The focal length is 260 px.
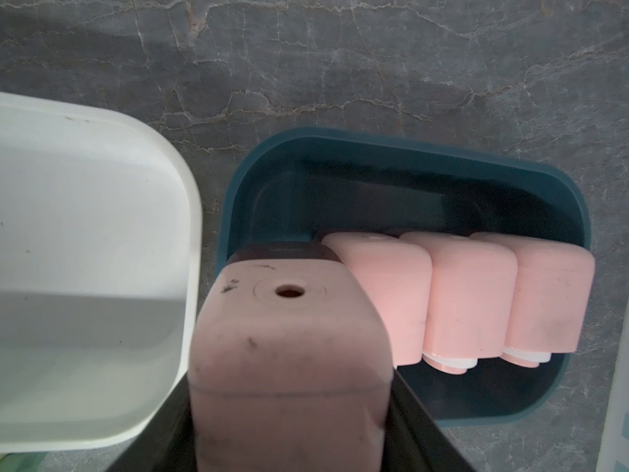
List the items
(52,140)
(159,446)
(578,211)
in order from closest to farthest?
(159,446) < (52,140) < (578,211)

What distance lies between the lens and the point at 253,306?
0.07 m

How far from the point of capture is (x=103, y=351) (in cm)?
18.0

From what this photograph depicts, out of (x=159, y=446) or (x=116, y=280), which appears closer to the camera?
(x=159, y=446)

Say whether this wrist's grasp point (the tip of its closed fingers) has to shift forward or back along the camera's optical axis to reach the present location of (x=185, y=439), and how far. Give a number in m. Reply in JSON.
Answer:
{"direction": "back", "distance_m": 0.030}

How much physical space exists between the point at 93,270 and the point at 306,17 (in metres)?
0.24

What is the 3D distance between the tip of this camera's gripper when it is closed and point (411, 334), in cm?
9.0

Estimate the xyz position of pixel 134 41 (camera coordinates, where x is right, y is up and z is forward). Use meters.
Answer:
(-0.127, 0.127, 0.169)

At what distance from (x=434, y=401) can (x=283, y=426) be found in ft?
0.54

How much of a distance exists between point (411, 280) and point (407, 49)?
0.18m

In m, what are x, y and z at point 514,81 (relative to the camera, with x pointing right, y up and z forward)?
(0.176, 0.129, 0.252)

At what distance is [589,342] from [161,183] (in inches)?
17.36

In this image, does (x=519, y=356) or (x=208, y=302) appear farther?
(x=519, y=356)

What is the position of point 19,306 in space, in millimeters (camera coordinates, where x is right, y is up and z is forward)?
(-208, -46, 166)

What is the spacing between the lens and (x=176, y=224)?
0.19m

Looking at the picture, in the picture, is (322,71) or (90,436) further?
(322,71)

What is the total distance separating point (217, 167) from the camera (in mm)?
192

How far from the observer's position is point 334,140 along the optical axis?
0.484ft

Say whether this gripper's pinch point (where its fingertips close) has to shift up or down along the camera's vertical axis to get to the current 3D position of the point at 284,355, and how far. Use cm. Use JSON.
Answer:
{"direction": "up", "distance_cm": 2.3}

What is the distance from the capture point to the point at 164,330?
19.2cm

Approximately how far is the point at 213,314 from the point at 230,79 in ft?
0.60

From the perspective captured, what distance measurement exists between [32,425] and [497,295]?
0.27 m

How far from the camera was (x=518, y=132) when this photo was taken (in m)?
0.26

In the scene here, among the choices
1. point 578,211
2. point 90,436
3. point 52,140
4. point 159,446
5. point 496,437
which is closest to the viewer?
point 159,446

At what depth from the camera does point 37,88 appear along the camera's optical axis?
6.17 inches

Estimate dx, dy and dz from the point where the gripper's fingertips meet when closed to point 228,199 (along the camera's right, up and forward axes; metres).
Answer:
(-0.036, 0.066, 0.038)

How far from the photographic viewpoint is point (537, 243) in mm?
173
